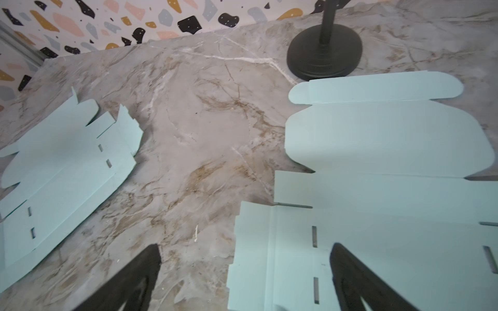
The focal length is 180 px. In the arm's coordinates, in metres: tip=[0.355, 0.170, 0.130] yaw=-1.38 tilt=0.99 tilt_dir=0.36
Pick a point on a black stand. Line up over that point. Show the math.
Black stand: pixel (324, 53)
Going straight down, the gripper lands at: (267, 253)
Error right in the picture ≈ 0.107 m
Error up in the picture ≈ 0.255 m
Picture right, in the arm's axes = (cos(yaw), sin(yaw)) = (cos(-1.38), sin(-1.38)) = (0.190, -0.982)
Picture up, in the arm's axes = (-sin(yaw), cos(yaw)) = (0.982, 0.190)
Move = error right × picture right + error up × picture up = 0.107 × (0.190, -0.982) + 0.255 × (0.982, 0.190) = (0.271, -0.057) m
Goal = tip + move = (0.355, 0.170) + (0.271, -0.057) = (0.626, 0.113) m
Length of the move = √(0.271² + (-0.057)²) = 0.277 m
Already lined up (within 0.02 m)? 0.277 ≥ 0.02, so no
